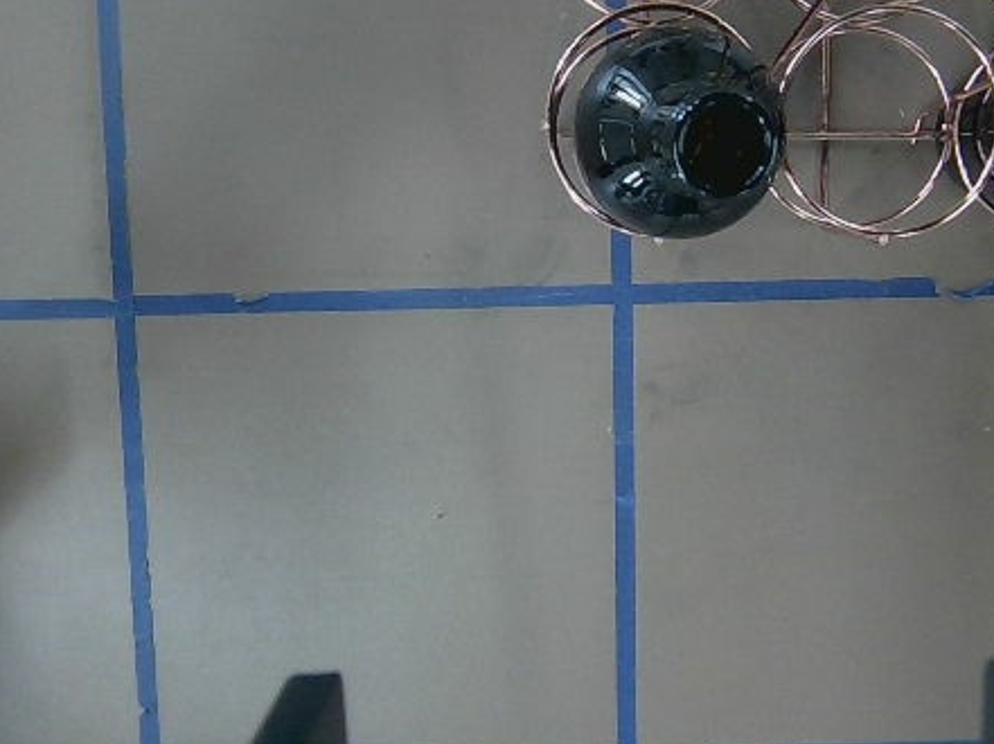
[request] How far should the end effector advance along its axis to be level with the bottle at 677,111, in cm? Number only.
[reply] 10.7
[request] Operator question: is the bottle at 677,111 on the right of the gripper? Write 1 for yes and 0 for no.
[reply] 1
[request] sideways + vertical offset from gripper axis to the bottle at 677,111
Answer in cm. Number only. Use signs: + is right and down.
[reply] 1.2, -9.7
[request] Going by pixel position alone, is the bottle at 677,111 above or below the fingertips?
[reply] above
